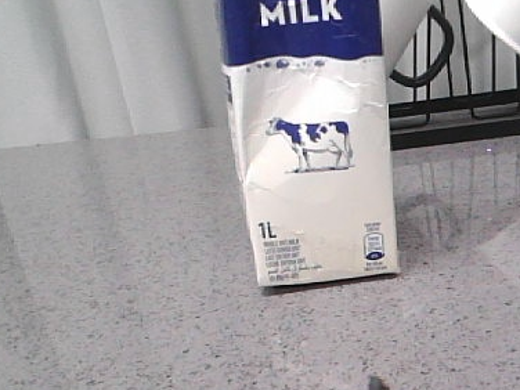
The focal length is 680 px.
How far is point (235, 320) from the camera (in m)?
0.33
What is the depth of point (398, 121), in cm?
67.2
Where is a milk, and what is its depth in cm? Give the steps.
Location: (302, 44)
Edges: (232, 137), (388, 122)
Span in pixels = √((388 - 232)² + (137 - 122)²) = 157 px
Physical span ≈ 7.3 cm
Distance from the camera = focal length · physical span / span in pixels = 680 · 7.3 / 157 = 31.6 cm
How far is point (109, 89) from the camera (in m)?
0.74
